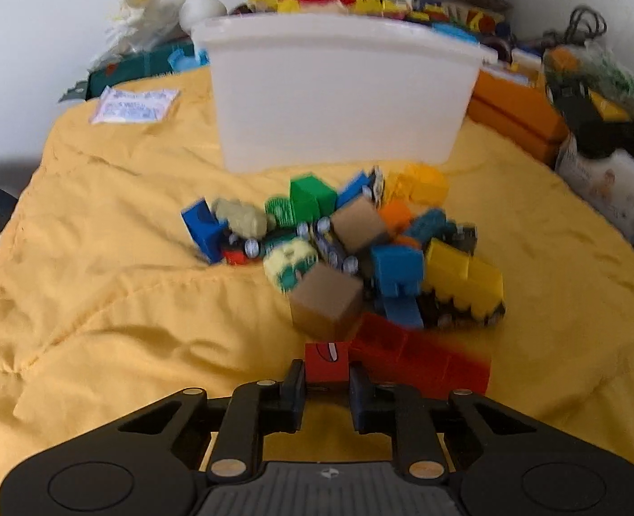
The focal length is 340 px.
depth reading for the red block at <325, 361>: 0.137 meters
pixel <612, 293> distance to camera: 0.214 meters
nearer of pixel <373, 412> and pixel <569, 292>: pixel <373, 412>
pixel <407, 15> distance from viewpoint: 0.513 meters
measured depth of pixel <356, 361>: 0.139 meters
